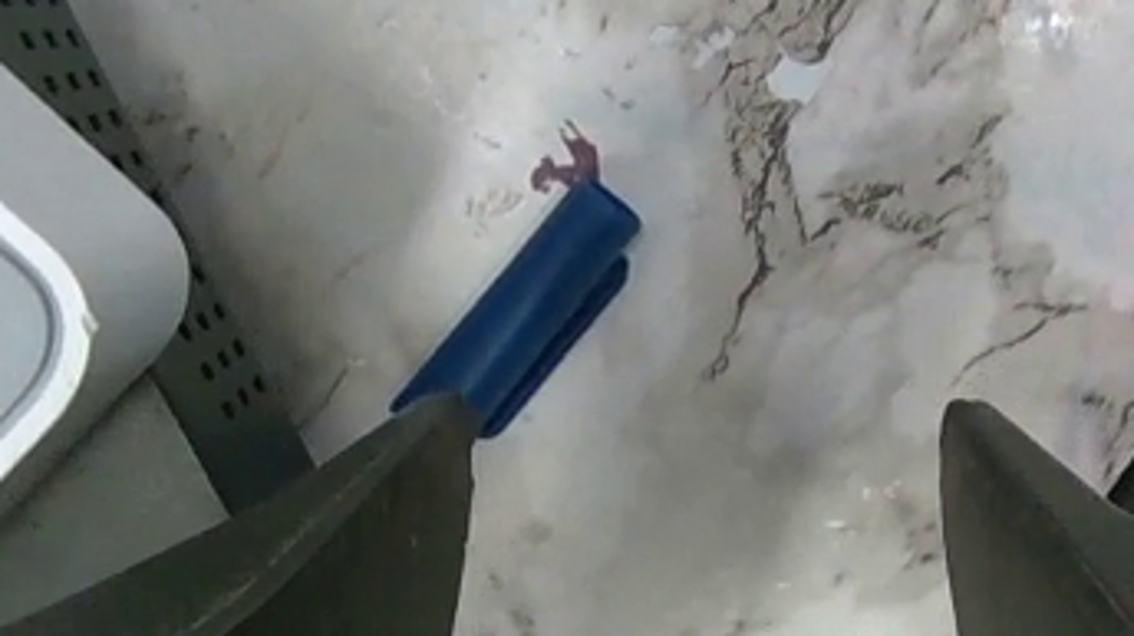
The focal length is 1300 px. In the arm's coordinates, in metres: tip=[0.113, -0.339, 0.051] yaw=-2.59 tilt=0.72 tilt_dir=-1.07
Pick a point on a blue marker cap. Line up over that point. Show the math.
Blue marker cap: pixel (506, 347)
Where the gripper would land: (704, 357)
Offset right in the image ≈ -0.028 m
Offset up in the image ≈ 0.003 m
Image right, in the arm's axes = (cos(yaw), sin(yaw)) = (cos(-2.59), sin(-2.59)) = (-0.852, -0.524)
Image up, in the arm's axes = (-sin(yaw), cos(yaw)) = (0.524, -0.852)
Move = offset right × image right + offset up × image up = -0.028 × (-0.852, -0.524) + 0.003 × (0.524, -0.852) = (0.025, 0.012) m
Target = tip + move = (0.113, -0.339) + (0.025, 0.012) = (0.138, -0.327) m
Distance to move = √(0.025² + 0.012²) = 0.028 m
Already lined up (within 0.02 m)? 0.028 ≥ 0.02, so no
